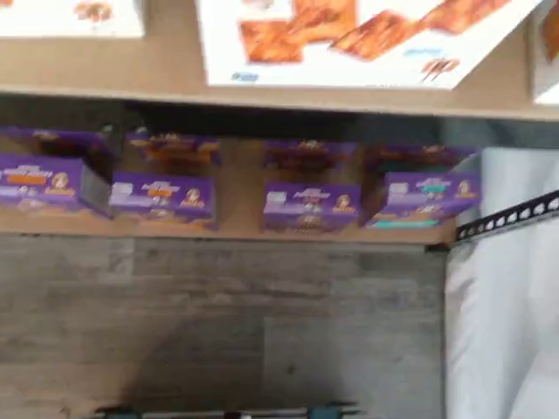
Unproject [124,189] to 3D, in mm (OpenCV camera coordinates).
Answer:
(-227, -41, 738)

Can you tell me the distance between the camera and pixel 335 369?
0.99 metres

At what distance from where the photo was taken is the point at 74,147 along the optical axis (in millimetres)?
842

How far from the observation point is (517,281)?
981 mm

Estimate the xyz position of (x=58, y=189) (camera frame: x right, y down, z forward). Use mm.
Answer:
(-315, -40, 729)

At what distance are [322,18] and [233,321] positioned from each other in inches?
32.36

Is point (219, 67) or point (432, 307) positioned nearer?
point (219, 67)

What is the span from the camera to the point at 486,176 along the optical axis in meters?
1.01

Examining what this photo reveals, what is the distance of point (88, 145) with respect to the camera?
32.51 inches

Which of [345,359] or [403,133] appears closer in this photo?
[403,133]

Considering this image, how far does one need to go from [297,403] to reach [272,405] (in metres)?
0.05

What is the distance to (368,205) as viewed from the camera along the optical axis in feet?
2.92

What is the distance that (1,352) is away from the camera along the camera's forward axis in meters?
0.95

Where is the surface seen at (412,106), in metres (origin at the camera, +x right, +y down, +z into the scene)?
(0.073, -0.065, 0.305)

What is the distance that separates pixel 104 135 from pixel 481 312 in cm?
71.5

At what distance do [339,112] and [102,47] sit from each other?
13.9 centimetres

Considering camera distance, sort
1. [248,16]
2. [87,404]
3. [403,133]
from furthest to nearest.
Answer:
[87,404], [403,133], [248,16]

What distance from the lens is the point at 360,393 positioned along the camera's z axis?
98.6 centimetres

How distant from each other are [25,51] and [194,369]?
0.78 m

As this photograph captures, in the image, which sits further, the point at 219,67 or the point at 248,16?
the point at 219,67

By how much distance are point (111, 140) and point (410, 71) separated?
673 mm

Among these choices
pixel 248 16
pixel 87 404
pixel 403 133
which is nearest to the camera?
pixel 248 16

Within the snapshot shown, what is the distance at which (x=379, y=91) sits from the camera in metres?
0.30
